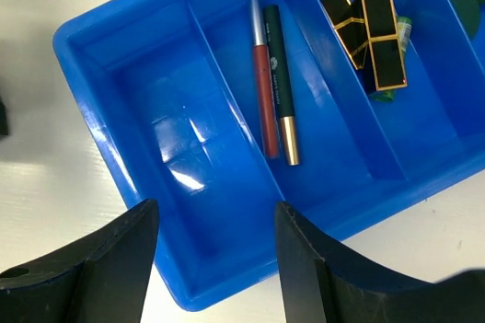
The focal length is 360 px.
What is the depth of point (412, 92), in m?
0.302
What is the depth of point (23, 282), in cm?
6.6
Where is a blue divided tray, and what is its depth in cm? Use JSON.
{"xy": [158, 61], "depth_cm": 30.2}
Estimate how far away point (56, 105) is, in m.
0.305
